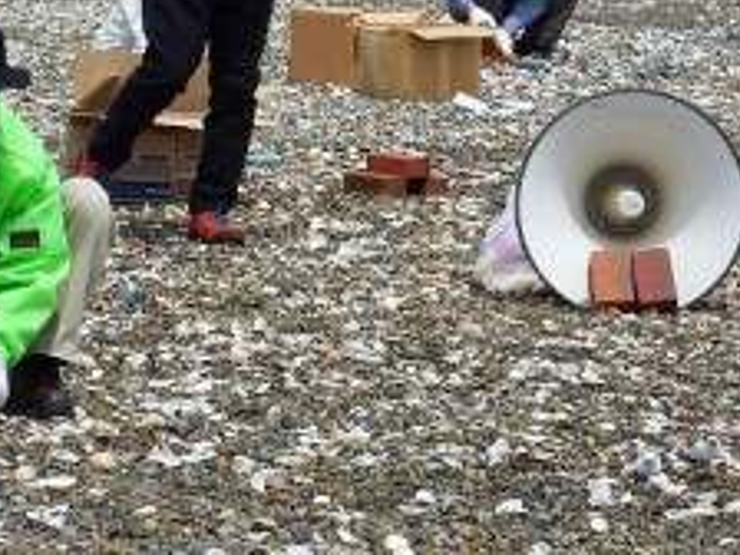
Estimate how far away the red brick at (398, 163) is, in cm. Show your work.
Edge pixels: (365, 163), (431, 166)
True size: about 27.7 cm
Size in the image = sqrt((431 - 365)^2 + (166 - 163)^2) = 66 px
Focal length: about 3480 px
Distance from the camera = focal length * true size / size in the image = 3480 * 27.7 / 66 = 1460.5 cm
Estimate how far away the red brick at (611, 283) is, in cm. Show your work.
Edge pixels: (611, 249), (611, 308)
True size: about 20.6 cm
Size in the image = 308 - 249 = 59 px
Distance from the camera = focal length * true size / size in the image = 3480 * 20.6 / 59 = 1215.1 cm
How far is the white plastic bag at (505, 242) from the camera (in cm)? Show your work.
Edge pixels: (510, 188), (541, 290)
True size: about 38.4 cm
Size in the image = sqrt((541 - 510)^2 + (290 - 188)^2) = 107 px
Distance from the camera = focal length * true size / size in the image = 3480 * 38.4 / 107 = 1248.9 cm
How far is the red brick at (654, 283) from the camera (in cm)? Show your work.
Edge pixels: (652, 248), (660, 312)
True size: about 22.4 cm
Size in the image = sqrt((660 - 652)^2 + (312 - 248)^2) = 64 px
Distance from the camera = focal length * true size / size in the image = 3480 * 22.4 / 64 = 1218.0 cm
